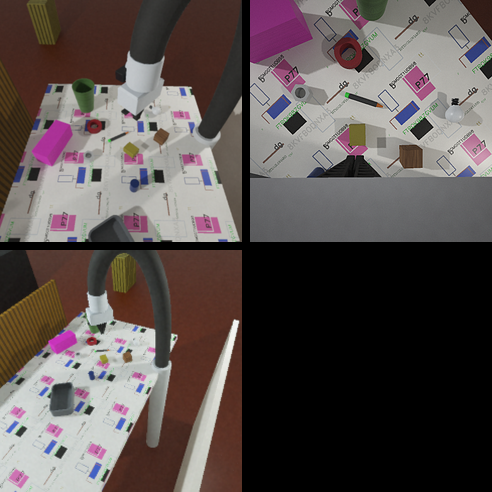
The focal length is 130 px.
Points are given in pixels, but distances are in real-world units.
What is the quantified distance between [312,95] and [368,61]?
0.443ft

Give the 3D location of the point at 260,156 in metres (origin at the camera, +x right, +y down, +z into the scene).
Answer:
(-0.239, 0.076, 0.276)

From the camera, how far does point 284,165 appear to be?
0.28 metres

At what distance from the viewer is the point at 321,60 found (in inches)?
10.31

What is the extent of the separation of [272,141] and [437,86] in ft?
1.20

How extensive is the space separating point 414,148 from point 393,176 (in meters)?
0.08

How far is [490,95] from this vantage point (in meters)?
0.27

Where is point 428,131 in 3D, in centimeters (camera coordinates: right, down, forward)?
(12.4, 2.3, 27.8)

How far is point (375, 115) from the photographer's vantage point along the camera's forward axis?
27.3 cm

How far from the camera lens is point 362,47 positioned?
261 mm

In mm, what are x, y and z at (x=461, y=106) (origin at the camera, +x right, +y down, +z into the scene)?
(191, -31, 275)

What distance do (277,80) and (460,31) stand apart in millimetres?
386

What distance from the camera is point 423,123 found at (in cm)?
27.7

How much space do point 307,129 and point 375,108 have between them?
5.96 inches

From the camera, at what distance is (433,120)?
0.907 ft

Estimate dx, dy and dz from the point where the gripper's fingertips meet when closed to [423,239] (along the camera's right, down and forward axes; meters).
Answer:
(0.021, -0.020, -0.094)

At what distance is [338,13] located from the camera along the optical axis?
0.26 metres

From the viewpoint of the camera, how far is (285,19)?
7.80 inches

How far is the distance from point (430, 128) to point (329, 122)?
0.22 meters
